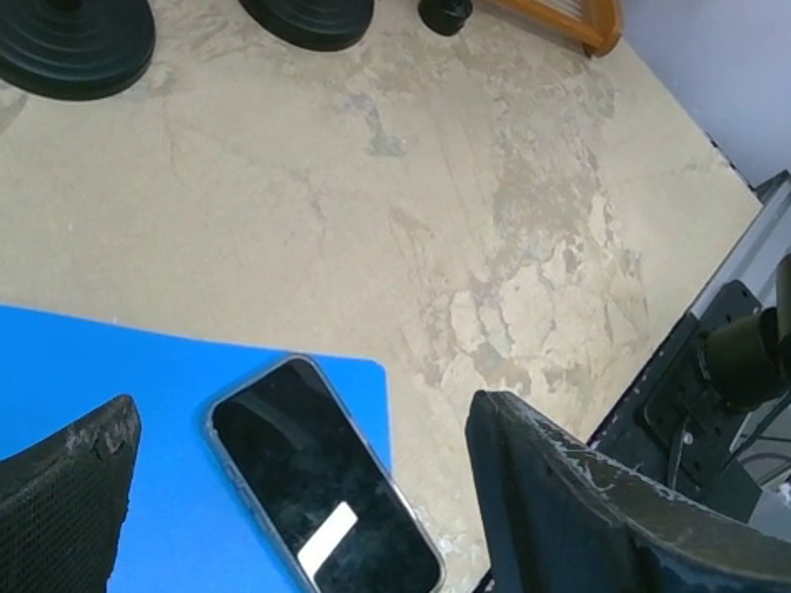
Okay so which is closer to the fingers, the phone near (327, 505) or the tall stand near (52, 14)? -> the phone
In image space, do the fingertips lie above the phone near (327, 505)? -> yes
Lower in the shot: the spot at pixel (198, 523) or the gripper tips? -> the spot at pixel (198, 523)
